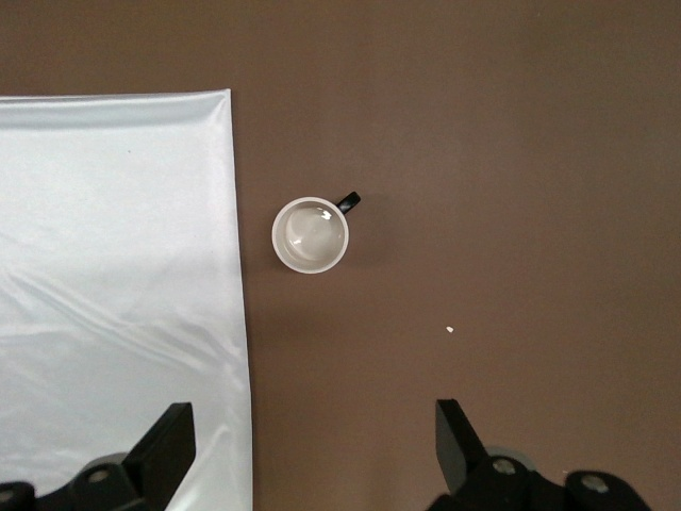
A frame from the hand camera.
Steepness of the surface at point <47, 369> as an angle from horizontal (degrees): 1
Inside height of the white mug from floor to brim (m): 0.069
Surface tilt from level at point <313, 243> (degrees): 1
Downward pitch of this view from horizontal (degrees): 85
